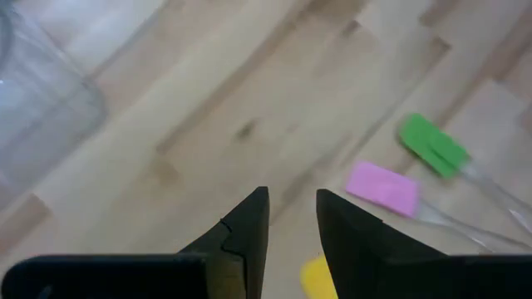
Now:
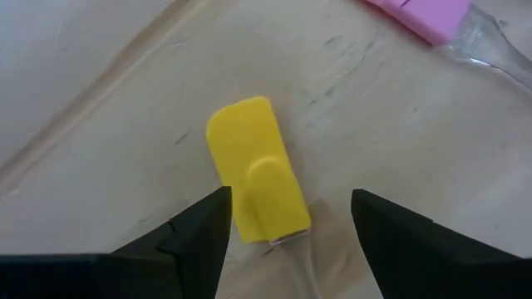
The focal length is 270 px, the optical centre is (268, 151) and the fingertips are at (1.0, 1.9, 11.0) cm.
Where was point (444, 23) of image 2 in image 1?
[405, 209]
